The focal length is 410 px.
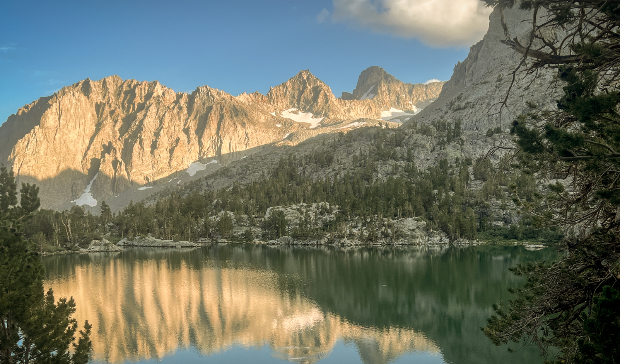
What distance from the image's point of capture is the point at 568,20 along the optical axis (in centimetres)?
992

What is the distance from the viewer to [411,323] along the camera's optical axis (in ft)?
129

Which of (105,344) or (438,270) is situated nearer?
(105,344)

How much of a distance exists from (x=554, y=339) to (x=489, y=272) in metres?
59.9

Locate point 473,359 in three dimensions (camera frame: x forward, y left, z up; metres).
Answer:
(30.00, -11.69, -12.68)

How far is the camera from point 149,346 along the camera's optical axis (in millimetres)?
33031

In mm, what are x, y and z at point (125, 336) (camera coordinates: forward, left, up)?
(35168, 15808, -13235)

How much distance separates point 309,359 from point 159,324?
1685 centimetres

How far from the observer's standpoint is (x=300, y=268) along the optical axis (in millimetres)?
73648

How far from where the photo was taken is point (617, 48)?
890 centimetres

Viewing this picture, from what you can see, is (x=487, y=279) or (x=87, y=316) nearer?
(x=87, y=316)

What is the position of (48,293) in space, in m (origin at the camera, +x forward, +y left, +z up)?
(15.01, 9.62, -4.13)

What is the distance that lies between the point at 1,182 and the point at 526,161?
1316 inches

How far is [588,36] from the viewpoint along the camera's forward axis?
31.5 ft

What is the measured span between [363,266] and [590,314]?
219 ft

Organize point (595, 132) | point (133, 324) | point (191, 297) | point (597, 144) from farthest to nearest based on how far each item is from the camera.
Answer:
point (191, 297), point (133, 324), point (595, 132), point (597, 144)

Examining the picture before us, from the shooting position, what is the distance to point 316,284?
5784 cm

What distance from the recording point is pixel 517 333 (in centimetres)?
1233

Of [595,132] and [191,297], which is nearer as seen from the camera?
[595,132]

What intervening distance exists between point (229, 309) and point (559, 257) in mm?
64277

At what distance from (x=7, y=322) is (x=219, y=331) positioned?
26324mm

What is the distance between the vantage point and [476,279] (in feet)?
199

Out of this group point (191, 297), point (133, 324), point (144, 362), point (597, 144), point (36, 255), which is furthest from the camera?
point (191, 297)
